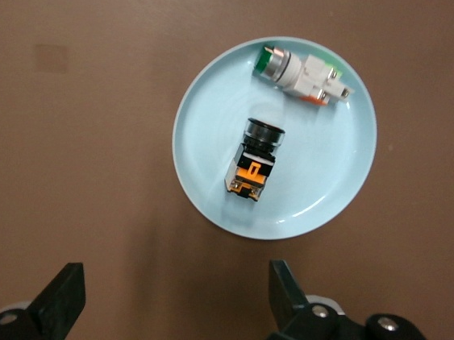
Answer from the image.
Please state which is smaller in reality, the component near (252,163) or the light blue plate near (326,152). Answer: The component.
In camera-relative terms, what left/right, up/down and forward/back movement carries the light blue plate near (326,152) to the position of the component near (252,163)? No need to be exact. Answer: Left by 8 centimeters / down by 1 centimeter / back by 3 centimeters.
